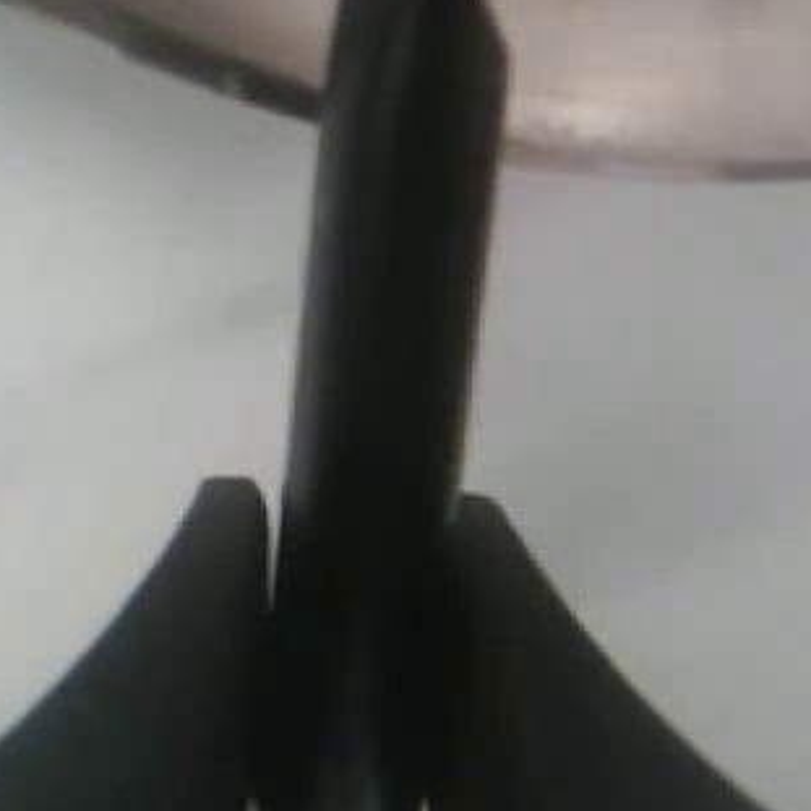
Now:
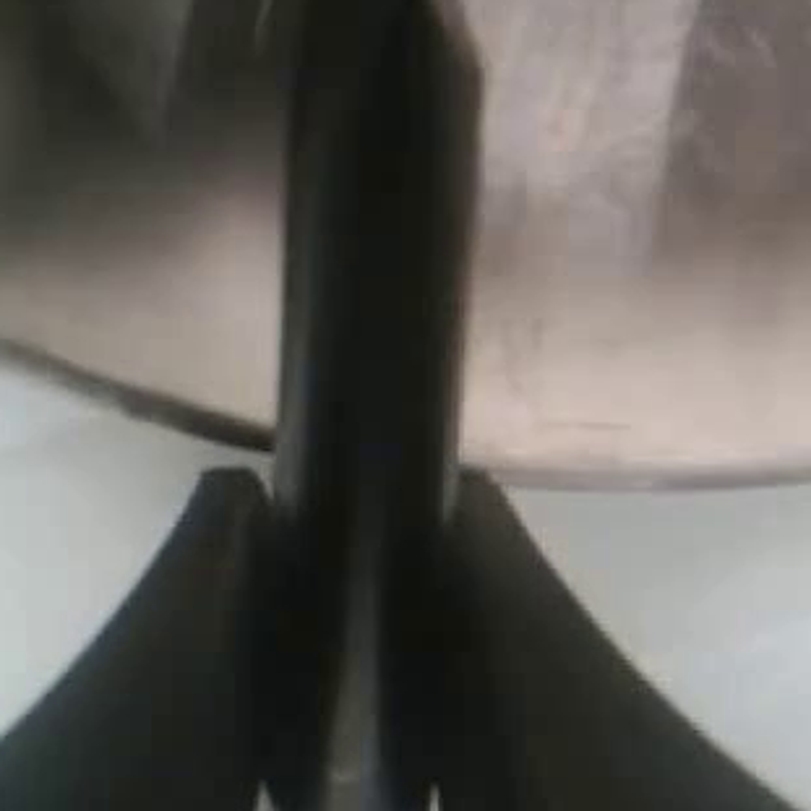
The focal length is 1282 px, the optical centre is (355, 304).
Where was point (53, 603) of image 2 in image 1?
[35, 104]
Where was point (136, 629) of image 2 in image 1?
on the gripper
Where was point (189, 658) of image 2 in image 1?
on the gripper
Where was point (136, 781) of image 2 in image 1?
on the gripper
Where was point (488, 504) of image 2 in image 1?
on the gripper
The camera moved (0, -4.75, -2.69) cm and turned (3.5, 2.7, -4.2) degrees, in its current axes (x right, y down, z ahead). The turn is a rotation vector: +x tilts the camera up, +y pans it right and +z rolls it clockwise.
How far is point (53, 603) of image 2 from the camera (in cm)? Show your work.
Match in image 1: (35, 104)
Lens distortion: small
Without the rotation = (35, 104) rotated by (-3.5, -2.7, 4.2) degrees = (-14, 156)
Disparity in y = 156 - 603 = -447 px
Pixels from centre = 156 - 304 = -148 px
Depth = (focal length * move down - pixels from centre * move ahead) / disparity = (1282 * (-4.75) - (-148) * (-2.69)) / (-447) = (-6089.5 - 398.12) / (-447) = -6487.62 / (-447) = 14.5 cm
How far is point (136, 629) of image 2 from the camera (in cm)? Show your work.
Match in image 1: it moves with the camera, so can't triangulate
Estimated depth ≈ 8.7 cm
